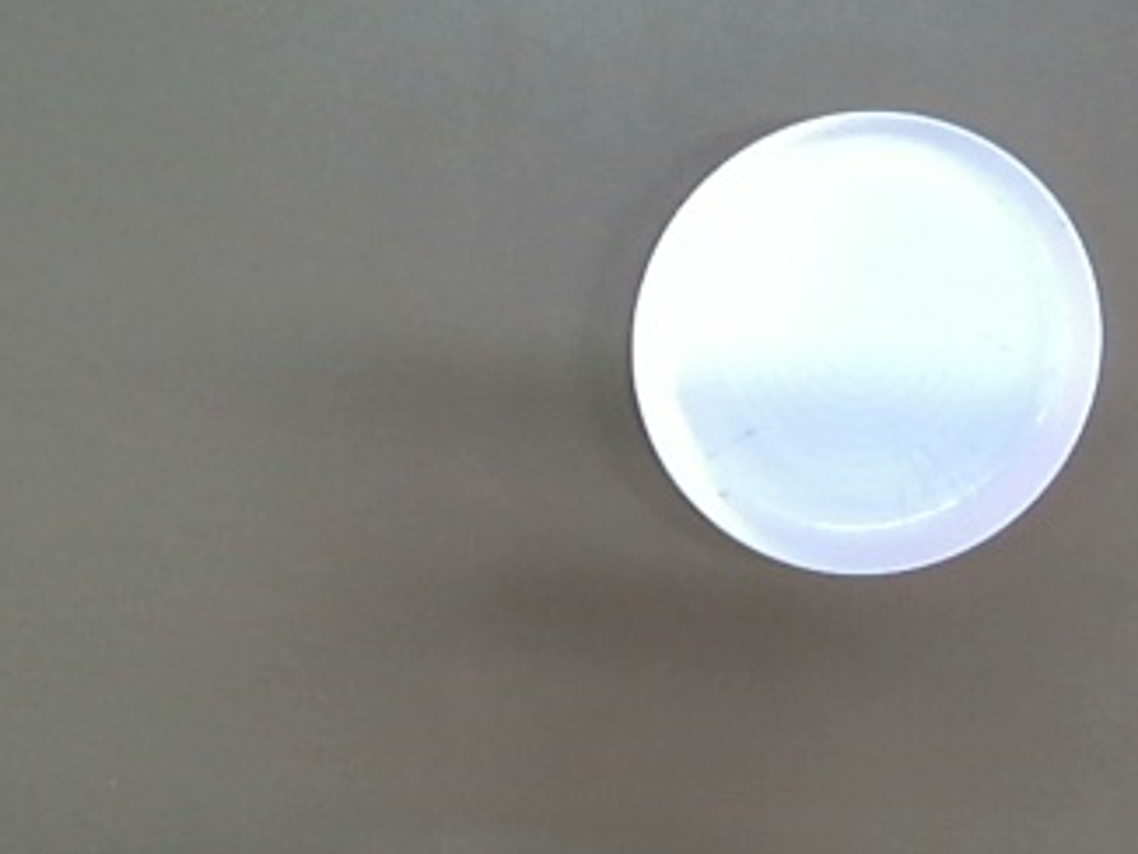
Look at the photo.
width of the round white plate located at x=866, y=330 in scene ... 18.4 centimeters
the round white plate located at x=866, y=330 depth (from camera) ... 54.2 centimeters
